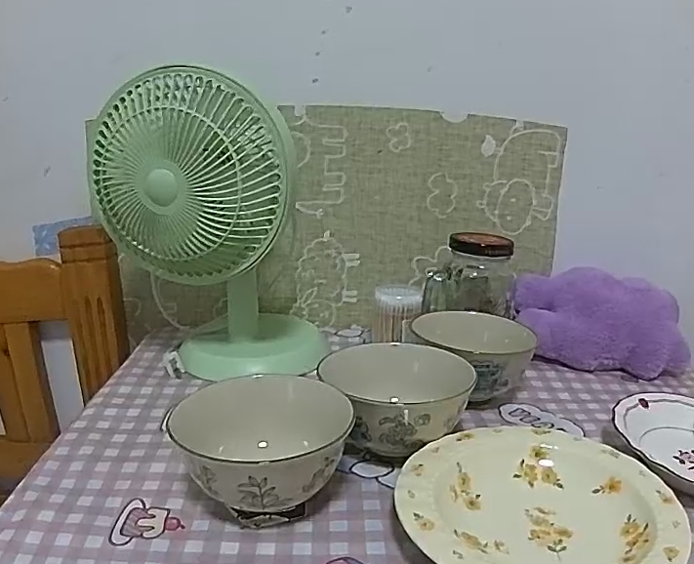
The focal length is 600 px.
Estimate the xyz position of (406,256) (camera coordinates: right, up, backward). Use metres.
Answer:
(0.074, 0.034, -0.754)

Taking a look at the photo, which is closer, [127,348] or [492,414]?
[492,414]

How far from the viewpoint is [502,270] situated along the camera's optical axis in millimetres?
650

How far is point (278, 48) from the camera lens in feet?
2.28

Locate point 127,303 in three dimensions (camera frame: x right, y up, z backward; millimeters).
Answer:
(-297, -19, -783)

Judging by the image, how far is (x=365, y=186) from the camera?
0.73 metres

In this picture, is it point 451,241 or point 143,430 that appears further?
point 451,241

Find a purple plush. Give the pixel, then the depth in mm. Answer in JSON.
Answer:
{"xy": [603, 315], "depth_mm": 659}

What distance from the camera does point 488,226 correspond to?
73.9 cm

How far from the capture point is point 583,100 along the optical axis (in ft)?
2.27

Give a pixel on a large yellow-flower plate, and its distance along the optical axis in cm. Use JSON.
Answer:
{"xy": [542, 515], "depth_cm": 39.0}

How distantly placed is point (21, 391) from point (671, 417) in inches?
33.49

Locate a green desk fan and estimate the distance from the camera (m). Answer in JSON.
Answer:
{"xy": [198, 213], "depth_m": 0.523}

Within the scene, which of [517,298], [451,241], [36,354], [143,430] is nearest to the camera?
[143,430]

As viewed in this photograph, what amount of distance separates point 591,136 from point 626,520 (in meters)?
0.50

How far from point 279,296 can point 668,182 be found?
53.3 cm

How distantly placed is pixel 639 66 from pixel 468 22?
222 millimetres

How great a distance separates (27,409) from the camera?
0.80 metres

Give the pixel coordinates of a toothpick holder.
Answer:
(398,313)

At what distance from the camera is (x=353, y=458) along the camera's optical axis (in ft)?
1.54

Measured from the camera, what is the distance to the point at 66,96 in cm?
70.9

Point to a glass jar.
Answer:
(478, 276)
